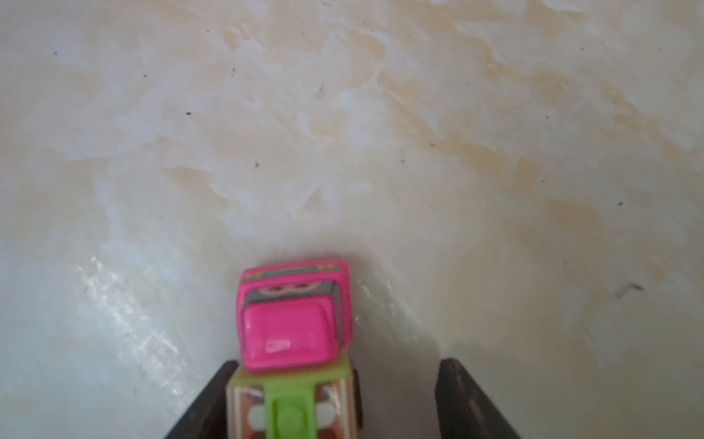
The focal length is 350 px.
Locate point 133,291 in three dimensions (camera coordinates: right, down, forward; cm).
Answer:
(-6.4, 1.9, 10.3)

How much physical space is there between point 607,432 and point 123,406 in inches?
5.31

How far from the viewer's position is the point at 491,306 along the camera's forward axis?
0.109 m

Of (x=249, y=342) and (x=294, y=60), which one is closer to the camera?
(x=249, y=342)

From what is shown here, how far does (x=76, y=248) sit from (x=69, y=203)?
1.3 cm

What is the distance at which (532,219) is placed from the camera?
11.2 centimetres

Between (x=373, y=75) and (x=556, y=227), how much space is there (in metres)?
0.073

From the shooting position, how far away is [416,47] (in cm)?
11.4

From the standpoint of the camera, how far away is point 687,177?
0.116 meters

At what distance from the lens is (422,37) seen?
0.377 ft

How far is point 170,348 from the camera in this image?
0.337 ft

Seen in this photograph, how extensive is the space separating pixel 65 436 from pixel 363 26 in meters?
0.143

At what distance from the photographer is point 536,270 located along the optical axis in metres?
0.111

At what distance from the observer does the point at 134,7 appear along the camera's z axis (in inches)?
4.31

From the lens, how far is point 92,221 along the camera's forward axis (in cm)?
10.4

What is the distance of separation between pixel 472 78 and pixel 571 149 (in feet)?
0.126

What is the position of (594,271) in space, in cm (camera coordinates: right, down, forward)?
(7.4, 1.4, 11.2)

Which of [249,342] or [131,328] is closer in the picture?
[249,342]

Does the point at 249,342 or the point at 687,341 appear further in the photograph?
the point at 687,341

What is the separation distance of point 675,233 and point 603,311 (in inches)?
1.34

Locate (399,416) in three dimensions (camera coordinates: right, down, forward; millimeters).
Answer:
(13, 50, 105)
